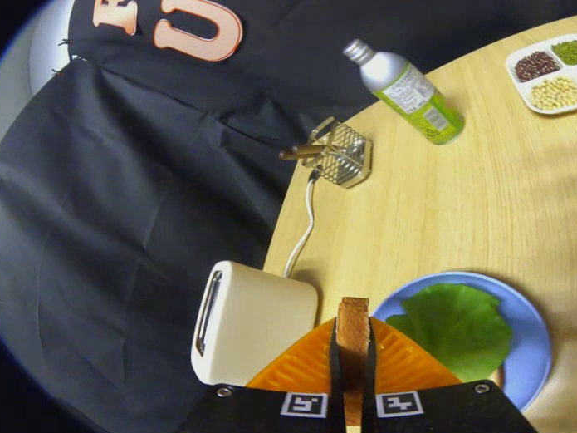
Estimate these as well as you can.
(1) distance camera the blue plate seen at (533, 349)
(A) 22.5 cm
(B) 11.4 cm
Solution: B
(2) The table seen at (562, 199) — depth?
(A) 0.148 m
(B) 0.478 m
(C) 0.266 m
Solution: A
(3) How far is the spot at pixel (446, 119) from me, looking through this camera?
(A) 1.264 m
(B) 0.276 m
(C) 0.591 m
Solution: B
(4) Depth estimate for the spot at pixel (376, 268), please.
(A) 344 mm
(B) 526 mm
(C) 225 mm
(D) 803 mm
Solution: A
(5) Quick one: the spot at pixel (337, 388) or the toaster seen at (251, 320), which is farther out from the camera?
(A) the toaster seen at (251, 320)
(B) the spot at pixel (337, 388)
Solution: A
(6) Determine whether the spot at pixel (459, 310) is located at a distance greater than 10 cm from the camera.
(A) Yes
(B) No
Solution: A
